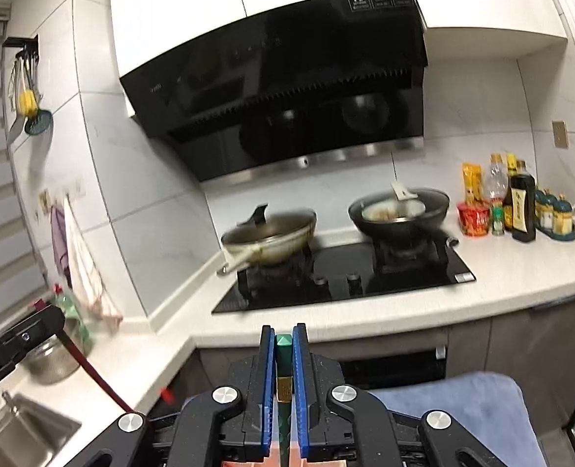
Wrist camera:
### Does the camera see pixel 220,233 at a greater distance than pixel 447,280? Return a boolean.
true

### Give me the range from the camera to pixel 277,160. Round it.
111cm

### Can you tell how far pixel 329,342 is from the camera? Round it.
71cm

### Give me the range from the camera to pixel 456,40. Round it.
69cm

### is pixel 510,179 closer than 40cm to the camera
Return a boolean.
false

### the depth at pixel 460,264? Round it.
77cm

### Please determine how far apart pixel 447,280 and pixel 456,40 are. Round it.
73cm

